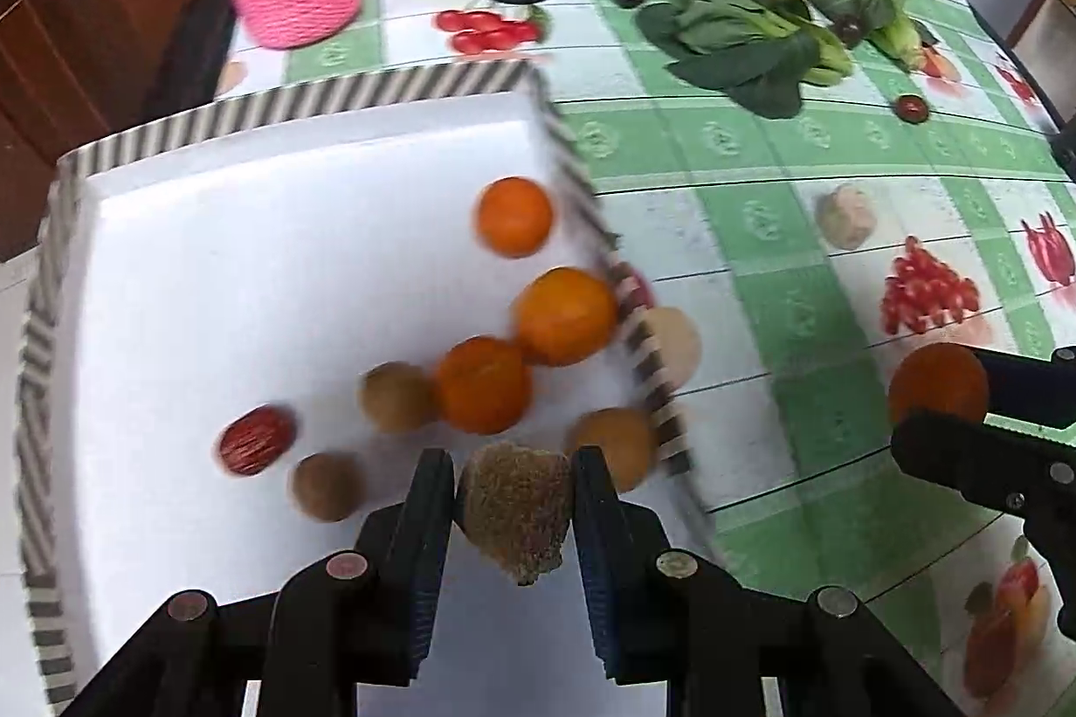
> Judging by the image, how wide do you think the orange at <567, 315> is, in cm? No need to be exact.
~4 cm
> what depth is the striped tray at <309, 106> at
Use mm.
~206 mm
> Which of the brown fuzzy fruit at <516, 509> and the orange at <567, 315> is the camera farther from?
the orange
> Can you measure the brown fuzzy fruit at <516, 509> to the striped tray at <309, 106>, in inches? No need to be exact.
~7 in
